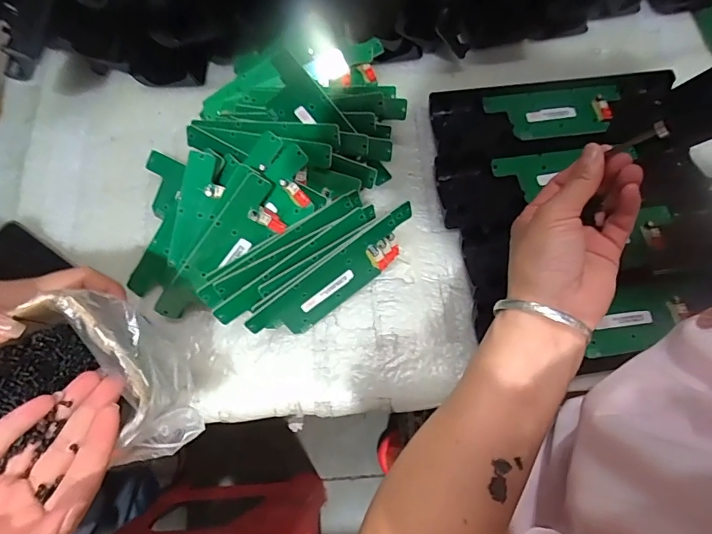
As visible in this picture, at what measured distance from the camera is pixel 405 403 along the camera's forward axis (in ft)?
1.14

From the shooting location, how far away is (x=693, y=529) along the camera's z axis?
0.444 ft

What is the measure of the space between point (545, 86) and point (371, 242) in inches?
9.93

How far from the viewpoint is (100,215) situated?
409mm

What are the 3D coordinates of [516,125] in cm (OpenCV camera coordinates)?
(15.8, -13.9, 42.5)

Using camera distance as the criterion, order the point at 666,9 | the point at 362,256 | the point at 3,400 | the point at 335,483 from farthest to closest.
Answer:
1. the point at 335,483
2. the point at 666,9
3. the point at 362,256
4. the point at 3,400

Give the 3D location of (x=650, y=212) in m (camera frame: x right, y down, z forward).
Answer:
(0.266, -0.049, 0.386)

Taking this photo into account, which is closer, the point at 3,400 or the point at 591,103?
the point at 3,400

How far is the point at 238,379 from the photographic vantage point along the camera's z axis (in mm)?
356

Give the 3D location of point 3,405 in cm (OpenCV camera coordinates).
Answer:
(-19.7, 7.7, 24.7)

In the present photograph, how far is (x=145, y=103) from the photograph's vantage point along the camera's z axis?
17.84 inches

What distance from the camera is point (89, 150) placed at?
43.6cm

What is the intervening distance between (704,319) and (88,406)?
1.090 feet

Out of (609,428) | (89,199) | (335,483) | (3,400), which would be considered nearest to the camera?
(609,428)

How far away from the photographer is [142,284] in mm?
379

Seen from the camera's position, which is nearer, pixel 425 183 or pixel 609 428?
pixel 609 428

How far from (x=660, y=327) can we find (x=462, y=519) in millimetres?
237

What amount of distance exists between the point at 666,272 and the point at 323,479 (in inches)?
36.30

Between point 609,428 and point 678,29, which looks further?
point 678,29

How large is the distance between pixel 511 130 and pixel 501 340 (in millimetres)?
246

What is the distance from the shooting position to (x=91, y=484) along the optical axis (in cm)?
21.4

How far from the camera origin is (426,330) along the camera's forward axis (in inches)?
14.39

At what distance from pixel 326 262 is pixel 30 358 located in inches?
7.58
